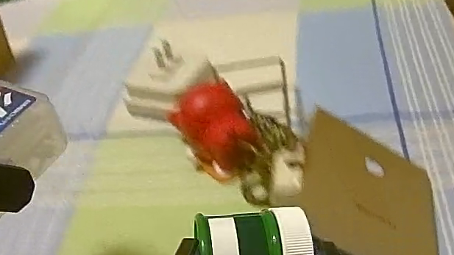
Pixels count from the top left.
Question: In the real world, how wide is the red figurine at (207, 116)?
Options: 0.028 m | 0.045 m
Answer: 0.045 m

